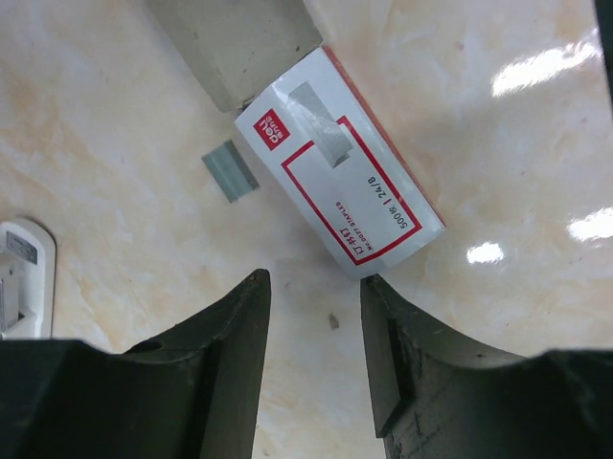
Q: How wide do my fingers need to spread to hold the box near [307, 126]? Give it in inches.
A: roughly 1.4 inches
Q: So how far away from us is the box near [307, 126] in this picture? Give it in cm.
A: roughly 11.4 centimeters
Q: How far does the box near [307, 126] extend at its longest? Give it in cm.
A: roughly 7.0 centimeters
